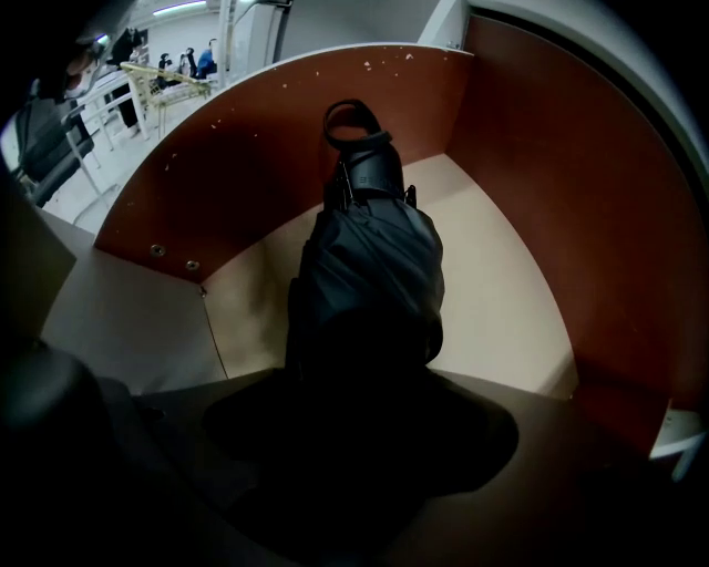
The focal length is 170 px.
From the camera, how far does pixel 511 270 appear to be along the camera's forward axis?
170 millimetres

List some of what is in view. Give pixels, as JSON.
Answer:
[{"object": "folded black umbrella", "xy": [372, 266]}]
